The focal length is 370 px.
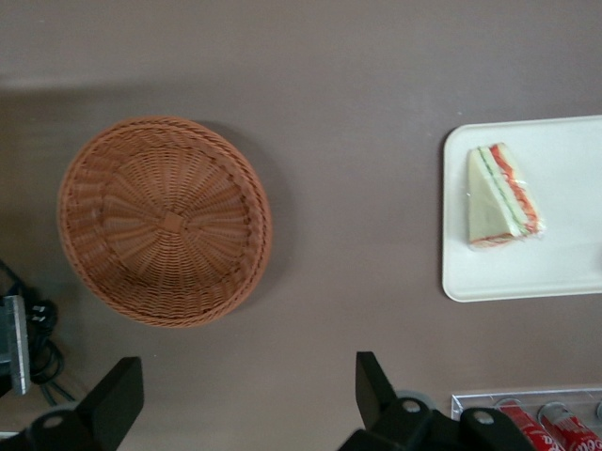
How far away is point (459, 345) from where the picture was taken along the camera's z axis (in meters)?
0.587

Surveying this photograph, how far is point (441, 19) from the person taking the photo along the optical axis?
19.12 inches

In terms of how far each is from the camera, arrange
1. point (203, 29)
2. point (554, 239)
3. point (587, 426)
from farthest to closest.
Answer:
point (587, 426)
point (554, 239)
point (203, 29)

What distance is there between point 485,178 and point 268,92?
32.1 cm

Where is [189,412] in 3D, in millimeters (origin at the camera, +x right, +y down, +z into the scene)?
(-194, 311, 618)

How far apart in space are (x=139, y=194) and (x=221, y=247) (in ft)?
0.460

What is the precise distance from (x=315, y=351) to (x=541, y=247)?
38.4cm

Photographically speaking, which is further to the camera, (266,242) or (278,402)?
(278,402)

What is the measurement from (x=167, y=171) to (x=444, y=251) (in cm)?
42.4

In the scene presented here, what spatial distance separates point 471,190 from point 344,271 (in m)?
0.221

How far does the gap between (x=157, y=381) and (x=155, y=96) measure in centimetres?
45.1

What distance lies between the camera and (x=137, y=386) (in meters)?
0.136

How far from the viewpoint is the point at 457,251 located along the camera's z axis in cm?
55.1

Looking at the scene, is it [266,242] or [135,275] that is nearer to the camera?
[266,242]

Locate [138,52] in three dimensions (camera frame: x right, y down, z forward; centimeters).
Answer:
(-22.6, -24.5, 49.7)

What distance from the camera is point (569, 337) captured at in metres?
0.582

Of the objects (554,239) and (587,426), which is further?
(587,426)

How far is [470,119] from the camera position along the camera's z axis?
51.3cm

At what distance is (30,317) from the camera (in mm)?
547

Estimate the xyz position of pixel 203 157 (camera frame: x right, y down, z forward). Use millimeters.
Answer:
(-140, -102, 512)

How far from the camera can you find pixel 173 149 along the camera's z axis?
509 millimetres

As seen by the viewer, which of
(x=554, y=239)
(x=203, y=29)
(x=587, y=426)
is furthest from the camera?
(x=587, y=426)

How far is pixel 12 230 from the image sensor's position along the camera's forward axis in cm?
55.1
